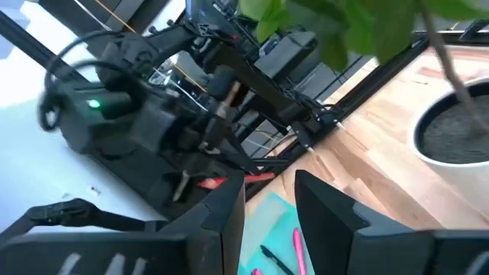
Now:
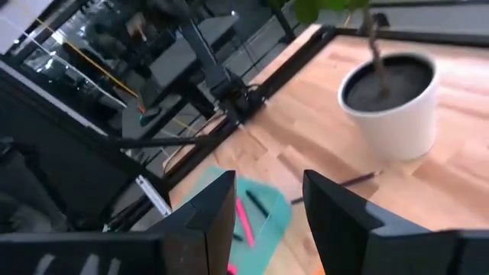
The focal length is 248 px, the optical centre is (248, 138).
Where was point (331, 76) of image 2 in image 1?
[419, 96]
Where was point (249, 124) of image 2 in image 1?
[319, 148]
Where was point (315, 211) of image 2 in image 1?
on the gripper
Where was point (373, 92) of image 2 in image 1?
[461, 129]
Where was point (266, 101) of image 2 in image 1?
[338, 124]
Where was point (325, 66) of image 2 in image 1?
[412, 82]
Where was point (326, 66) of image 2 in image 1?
[414, 83]
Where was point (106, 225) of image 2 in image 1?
hidden
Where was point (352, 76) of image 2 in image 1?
[430, 109]
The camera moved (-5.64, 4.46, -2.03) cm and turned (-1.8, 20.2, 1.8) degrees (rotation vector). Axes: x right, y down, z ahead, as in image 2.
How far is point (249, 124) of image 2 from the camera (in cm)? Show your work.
Same point in image 1: (319, 148)
Lens distortion: small
Corrected for the turn = (319, 148) rotated by (1.8, -20.2, -1.8) degrees = (230, 139)
Disparity in x = 230 - 249 = -19 px
Pixels from centre = 230 - 248 = -18 px
Depth = (focal length * move right - pixels from centre * move ahead) / disparity = (248 * (-5.64) - (-18) * (-2.03)) / (-19) = (-1398.72 - 36.54) / (-19) = -1435.26 / (-19) = 75.5 cm
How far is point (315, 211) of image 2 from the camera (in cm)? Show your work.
Same point in image 1: it moves with the camera, so can't triangulate
Depth by eye ≈ 9.1 cm
